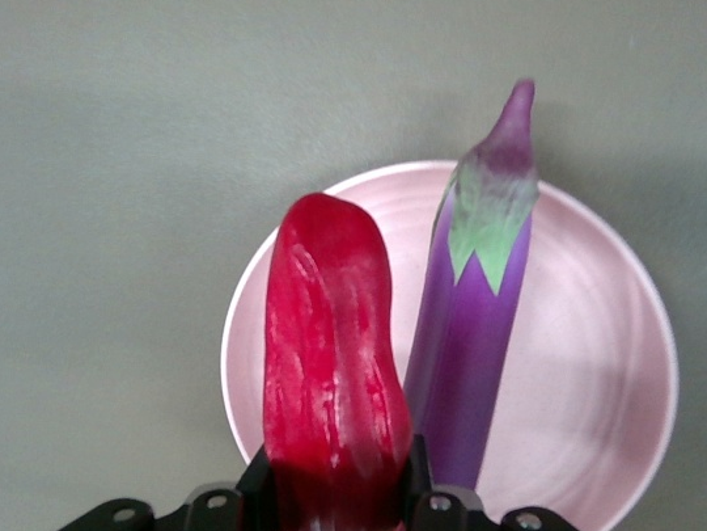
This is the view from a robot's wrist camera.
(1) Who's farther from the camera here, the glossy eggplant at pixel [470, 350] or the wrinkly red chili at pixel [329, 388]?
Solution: The glossy eggplant, by depth.
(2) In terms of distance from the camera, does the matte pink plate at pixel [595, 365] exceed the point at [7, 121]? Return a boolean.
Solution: False
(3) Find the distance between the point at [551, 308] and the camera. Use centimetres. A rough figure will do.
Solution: Approximately 22 cm.
